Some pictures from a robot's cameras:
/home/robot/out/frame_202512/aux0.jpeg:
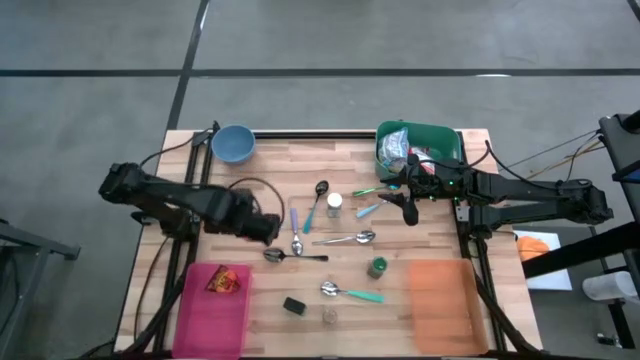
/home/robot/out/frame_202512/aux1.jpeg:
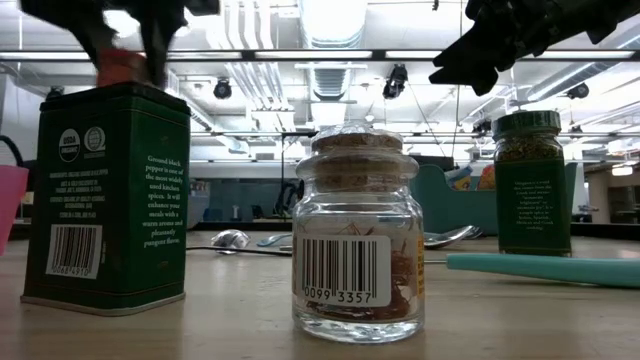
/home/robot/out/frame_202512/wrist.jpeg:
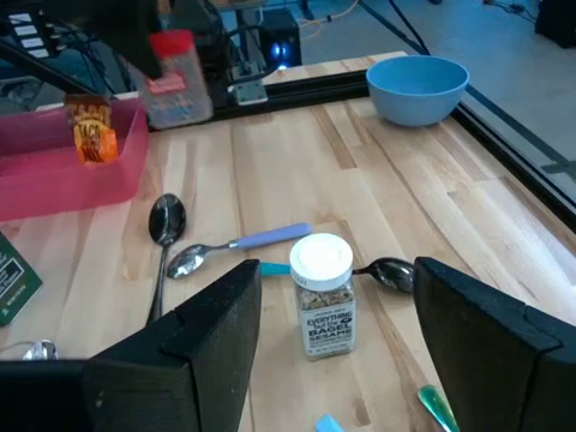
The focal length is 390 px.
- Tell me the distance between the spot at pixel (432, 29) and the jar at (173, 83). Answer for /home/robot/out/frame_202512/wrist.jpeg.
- About 3.757 m, straight-line.
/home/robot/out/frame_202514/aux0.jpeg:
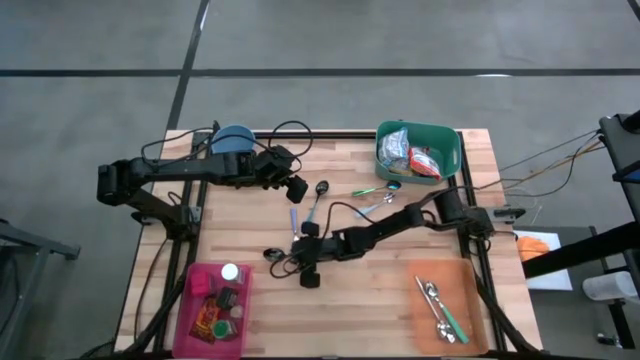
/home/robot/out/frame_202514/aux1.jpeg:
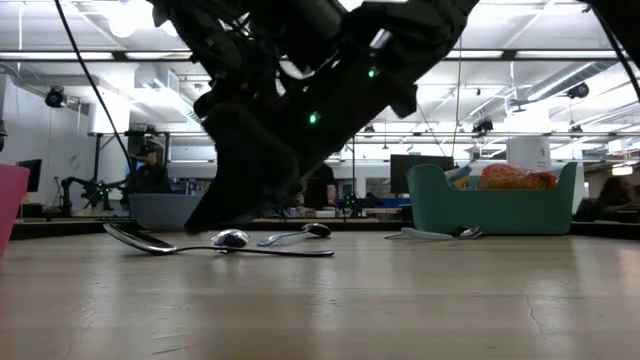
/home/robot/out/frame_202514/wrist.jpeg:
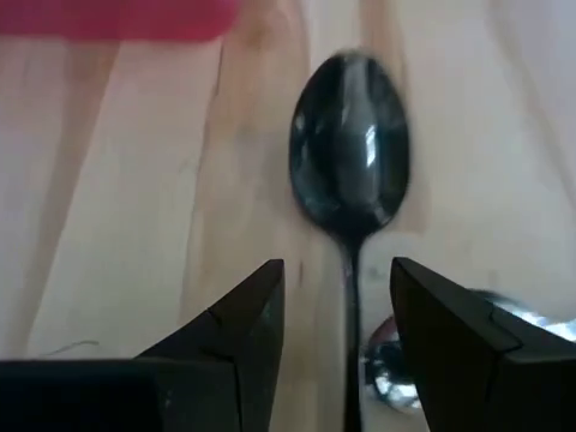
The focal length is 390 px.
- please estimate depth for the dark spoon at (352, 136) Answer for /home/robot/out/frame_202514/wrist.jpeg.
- I'd estimate 0.129 m.
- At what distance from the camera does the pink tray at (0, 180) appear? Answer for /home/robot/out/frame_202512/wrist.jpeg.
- Maybe 0.472 m.
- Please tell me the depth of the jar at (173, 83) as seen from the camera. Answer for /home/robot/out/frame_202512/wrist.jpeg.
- The jar at (173, 83) sits about 0.382 m away.
